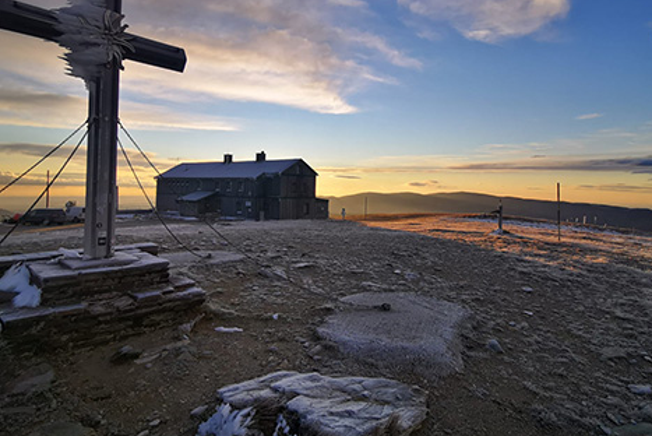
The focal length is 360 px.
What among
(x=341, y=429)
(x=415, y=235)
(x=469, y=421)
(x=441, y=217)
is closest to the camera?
(x=341, y=429)

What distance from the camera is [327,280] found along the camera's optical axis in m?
9.11

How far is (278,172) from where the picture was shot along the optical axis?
115 ft

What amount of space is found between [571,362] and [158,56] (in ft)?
29.0

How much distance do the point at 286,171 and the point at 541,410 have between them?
106ft

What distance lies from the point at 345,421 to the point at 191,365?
2477 mm

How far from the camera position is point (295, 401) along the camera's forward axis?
355 centimetres

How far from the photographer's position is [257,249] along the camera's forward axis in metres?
12.4

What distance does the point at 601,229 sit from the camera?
96.4 feet

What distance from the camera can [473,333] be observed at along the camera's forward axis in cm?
624

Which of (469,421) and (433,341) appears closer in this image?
(469,421)

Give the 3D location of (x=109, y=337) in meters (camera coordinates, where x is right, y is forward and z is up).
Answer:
(-3.13, 5.54, -1.73)

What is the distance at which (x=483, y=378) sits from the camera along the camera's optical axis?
4.90m

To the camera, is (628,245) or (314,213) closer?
(628,245)

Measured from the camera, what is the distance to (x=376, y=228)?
2095 cm

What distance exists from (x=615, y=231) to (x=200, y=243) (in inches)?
1304

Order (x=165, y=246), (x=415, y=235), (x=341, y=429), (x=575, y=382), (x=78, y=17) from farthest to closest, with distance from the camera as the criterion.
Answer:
(x=415, y=235), (x=165, y=246), (x=78, y=17), (x=575, y=382), (x=341, y=429)

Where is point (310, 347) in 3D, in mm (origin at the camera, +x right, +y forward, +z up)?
(-208, 5446, -1878)

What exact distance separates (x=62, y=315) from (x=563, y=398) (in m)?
6.65

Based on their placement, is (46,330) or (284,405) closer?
(284,405)

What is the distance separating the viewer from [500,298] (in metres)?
8.37

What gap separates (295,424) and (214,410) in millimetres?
1016

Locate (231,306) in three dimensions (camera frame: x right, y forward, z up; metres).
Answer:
(-1.78, 7.10, -1.67)
